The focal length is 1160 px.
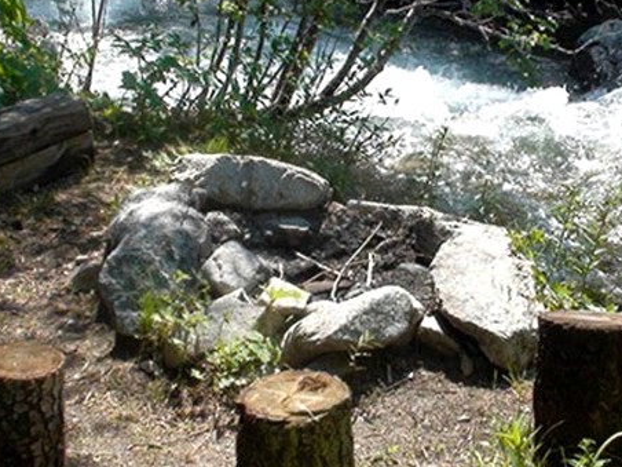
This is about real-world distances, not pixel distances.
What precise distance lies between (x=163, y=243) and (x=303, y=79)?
9.37 feet

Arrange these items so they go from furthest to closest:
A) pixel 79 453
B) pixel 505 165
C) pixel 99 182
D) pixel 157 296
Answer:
pixel 505 165 > pixel 99 182 > pixel 157 296 > pixel 79 453

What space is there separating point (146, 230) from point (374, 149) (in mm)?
2857

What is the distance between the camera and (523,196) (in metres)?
7.91

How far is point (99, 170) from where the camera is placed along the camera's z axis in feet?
21.3

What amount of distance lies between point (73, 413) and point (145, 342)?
18.1 inches

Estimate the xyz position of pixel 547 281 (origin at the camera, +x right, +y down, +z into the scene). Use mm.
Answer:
(999, 204, 4918)

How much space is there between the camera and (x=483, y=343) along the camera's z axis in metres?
4.64

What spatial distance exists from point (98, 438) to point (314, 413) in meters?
1.31

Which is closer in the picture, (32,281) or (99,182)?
(32,281)

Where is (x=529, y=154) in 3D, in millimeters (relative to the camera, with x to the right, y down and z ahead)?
(1665, -599, 8834)

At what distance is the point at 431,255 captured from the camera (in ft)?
18.2

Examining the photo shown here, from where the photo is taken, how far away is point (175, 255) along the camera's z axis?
5.08 meters

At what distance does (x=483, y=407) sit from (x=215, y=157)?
2.15 m

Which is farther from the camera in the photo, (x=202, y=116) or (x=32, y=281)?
(x=202, y=116)

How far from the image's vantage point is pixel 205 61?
30.0ft

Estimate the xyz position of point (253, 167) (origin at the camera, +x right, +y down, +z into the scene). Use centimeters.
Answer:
(-29, -33, 582)

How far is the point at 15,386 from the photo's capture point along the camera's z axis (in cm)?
343

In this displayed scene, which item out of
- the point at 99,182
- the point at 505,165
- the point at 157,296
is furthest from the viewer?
the point at 505,165

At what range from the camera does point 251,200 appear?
5771 millimetres

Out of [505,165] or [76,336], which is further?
[505,165]

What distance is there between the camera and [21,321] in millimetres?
4991

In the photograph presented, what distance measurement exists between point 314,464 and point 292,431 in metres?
0.12
